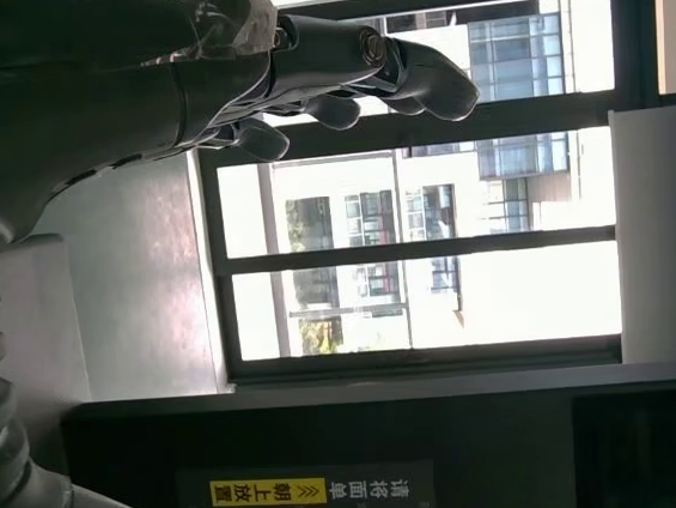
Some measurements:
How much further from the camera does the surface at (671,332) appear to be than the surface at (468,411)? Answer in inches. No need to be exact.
67
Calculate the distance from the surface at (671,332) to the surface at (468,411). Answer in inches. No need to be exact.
83
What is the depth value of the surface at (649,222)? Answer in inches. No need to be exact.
79
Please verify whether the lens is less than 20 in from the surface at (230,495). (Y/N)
Y
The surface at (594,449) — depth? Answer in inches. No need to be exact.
13
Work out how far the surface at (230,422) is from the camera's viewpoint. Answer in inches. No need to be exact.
14
